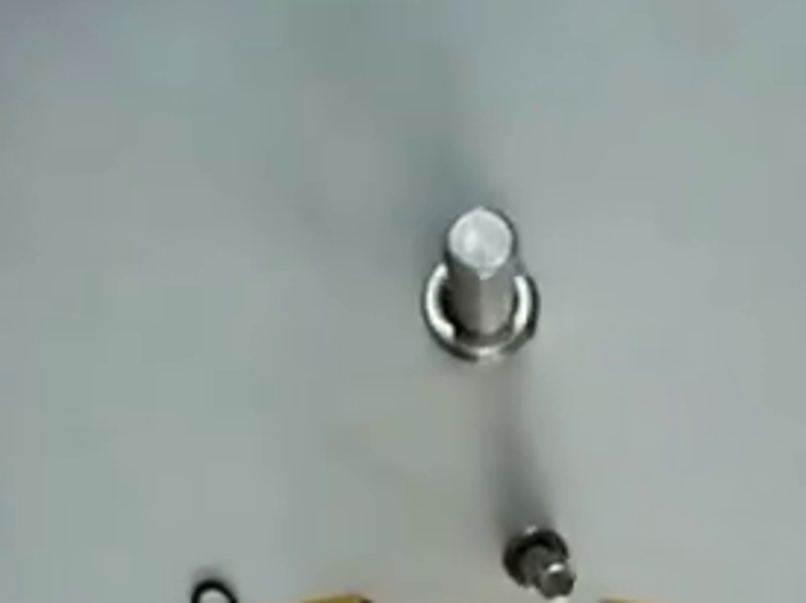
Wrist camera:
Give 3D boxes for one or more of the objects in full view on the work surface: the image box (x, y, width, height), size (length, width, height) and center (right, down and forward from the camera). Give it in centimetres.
- silver metal bolt: [503, 527, 74, 76], [1.8, 1.2, 6.1], [3.6, 7.0, 15.6] cm
- silver metal bolt: [421, 206, 117, 156], [3.4, 2.7, 6.8], [2.1, -0.1, 17.7] cm

